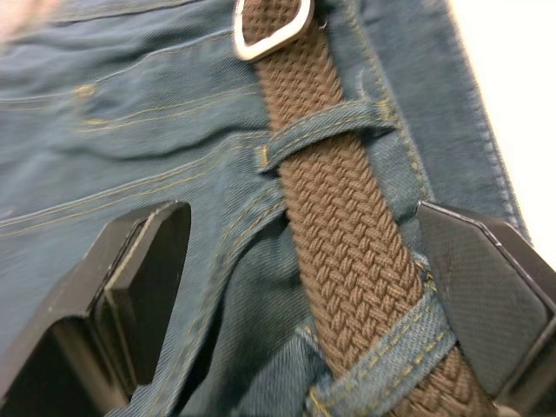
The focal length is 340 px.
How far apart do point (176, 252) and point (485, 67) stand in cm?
15.1

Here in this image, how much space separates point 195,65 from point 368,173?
0.400ft

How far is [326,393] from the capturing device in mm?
93

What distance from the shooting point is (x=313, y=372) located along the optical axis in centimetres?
10.0

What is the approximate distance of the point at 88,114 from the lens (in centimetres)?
20.4

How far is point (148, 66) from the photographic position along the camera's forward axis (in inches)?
7.99

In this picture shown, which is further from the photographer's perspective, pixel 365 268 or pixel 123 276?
pixel 365 268

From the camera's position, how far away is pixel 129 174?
0.584 ft

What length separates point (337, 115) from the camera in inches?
5.28

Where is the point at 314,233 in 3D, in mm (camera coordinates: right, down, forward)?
(13, 9, 116)

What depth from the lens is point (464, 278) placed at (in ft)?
0.251

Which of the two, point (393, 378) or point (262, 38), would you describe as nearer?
point (393, 378)

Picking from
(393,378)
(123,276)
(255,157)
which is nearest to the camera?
(123,276)

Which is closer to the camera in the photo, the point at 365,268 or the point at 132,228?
the point at 132,228

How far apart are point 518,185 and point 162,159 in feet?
0.515

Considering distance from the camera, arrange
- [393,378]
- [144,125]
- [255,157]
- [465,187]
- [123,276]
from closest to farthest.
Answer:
[123,276], [393,378], [465,187], [255,157], [144,125]

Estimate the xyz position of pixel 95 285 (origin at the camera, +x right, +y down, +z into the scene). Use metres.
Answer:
(-0.031, 0.014, 0.059)

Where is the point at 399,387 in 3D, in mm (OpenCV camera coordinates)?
(31, 45, 84)

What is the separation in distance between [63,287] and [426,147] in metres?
0.126

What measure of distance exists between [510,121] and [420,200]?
0.054m

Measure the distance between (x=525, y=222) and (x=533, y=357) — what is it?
73 millimetres

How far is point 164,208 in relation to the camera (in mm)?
83

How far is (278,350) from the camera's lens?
0.366 feet
